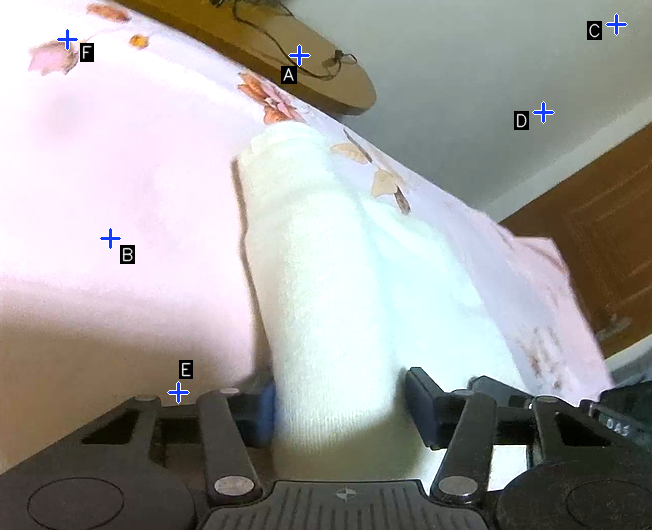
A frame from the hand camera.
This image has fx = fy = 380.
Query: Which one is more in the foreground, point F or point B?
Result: Point B
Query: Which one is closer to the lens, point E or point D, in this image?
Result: Point E
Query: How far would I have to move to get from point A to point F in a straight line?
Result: Approximately 60.6 cm
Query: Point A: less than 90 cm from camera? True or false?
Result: True
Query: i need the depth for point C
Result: Approximately 91.5 cm
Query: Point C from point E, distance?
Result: Approximately 169.5 cm
